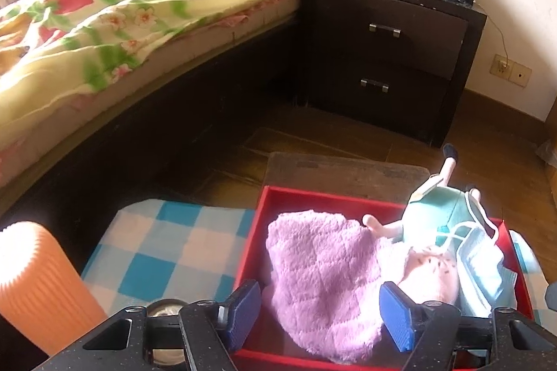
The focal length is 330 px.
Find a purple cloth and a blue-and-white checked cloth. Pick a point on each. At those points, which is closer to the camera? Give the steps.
Purple cloth: pixel (321, 293), depth: about 24.4 cm
Blue-and-white checked cloth: pixel (159, 249), depth: about 35.0 cm
Depths: 24.4 < 35.0
Answer: purple cloth
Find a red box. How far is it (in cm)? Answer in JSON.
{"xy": [269, 343], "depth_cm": 26.4}
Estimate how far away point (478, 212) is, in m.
0.262
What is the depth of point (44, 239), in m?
0.128
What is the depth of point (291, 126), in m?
1.037
